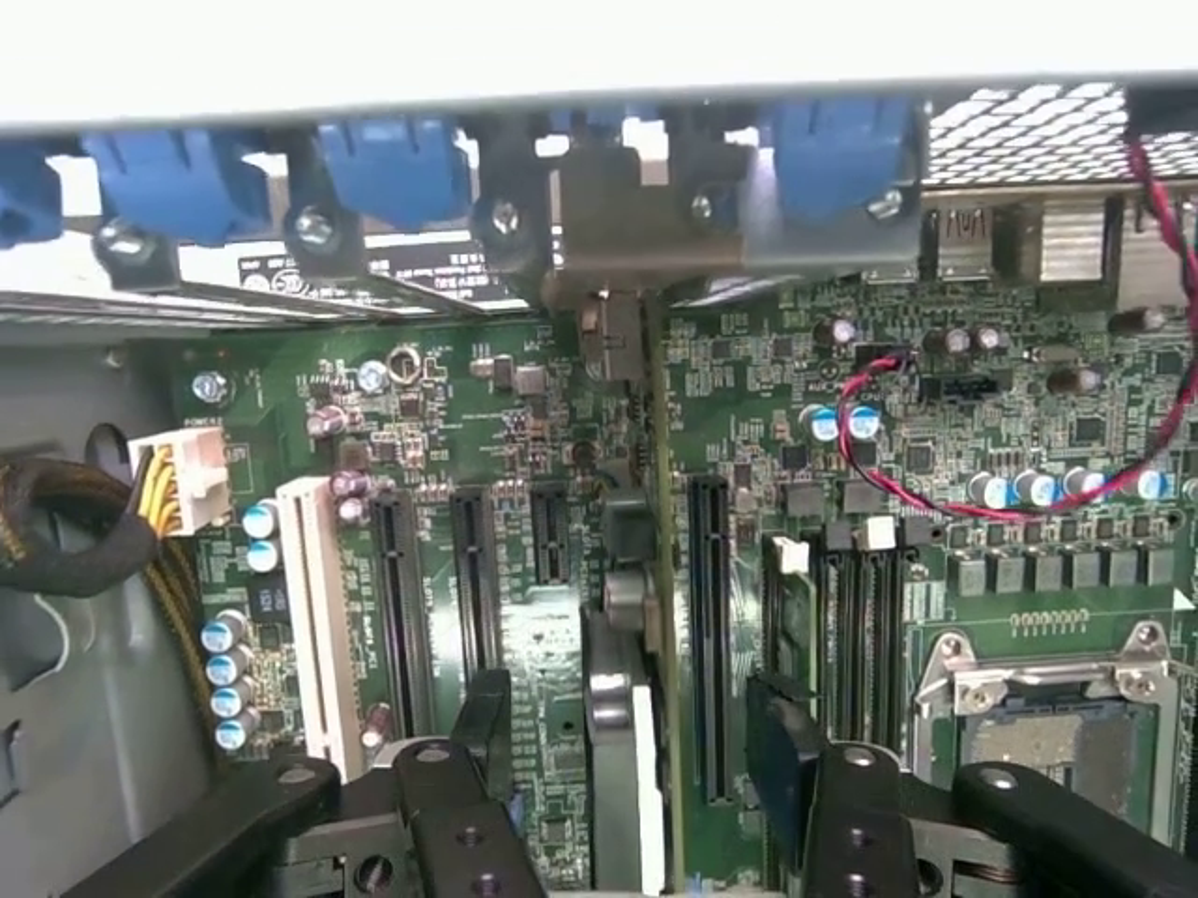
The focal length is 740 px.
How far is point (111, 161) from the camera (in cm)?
6.4
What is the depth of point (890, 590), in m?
0.197
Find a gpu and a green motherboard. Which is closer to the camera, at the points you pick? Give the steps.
Gpu: pixel (624, 796), depth ≈ 12.7 cm
Green motherboard: pixel (938, 470), depth ≈ 19.6 cm
Comparison: 12.7 < 19.6
Closer: gpu
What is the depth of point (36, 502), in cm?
13.6
